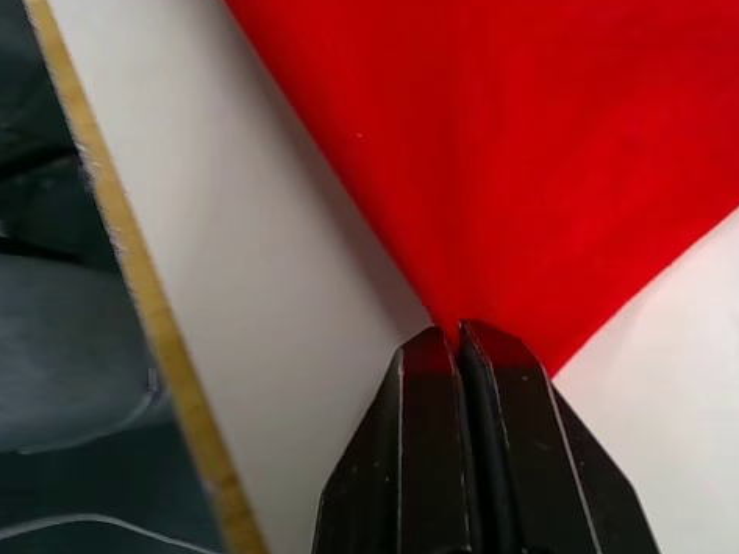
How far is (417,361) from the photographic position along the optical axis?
77 mm

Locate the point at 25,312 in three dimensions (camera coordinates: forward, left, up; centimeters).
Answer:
(27.5, 14.8, -1.5)

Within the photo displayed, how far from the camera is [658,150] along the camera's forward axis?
4.22 inches

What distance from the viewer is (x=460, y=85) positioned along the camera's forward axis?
0.108m

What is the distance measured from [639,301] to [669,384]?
0.015 meters

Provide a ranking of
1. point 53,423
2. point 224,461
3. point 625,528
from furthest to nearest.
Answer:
1. point 53,423
2. point 224,461
3. point 625,528

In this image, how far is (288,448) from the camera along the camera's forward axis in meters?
0.095

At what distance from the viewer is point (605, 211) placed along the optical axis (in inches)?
4.05

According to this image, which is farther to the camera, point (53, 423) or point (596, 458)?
point (53, 423)

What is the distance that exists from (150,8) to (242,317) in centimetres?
7.4

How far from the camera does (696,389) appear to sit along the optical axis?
102 mm

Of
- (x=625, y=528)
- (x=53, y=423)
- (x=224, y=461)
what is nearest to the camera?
(x=625, y=528)

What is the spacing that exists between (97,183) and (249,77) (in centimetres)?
3.4

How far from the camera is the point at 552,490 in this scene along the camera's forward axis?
0.059 m

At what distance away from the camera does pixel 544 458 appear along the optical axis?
62mm

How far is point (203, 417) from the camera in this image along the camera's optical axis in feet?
0.320

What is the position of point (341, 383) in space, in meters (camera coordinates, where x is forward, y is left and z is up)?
(0.098, 0.004, -0.017)

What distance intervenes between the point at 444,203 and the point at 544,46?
1.51 inches

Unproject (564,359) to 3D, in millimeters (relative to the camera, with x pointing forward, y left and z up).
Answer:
(99, -32, -14)

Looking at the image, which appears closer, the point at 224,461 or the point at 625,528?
the point at 625,528

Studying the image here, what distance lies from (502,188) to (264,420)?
0.054 metres

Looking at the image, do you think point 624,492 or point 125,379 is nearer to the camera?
point 624,492

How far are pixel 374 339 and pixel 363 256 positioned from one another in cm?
1.4
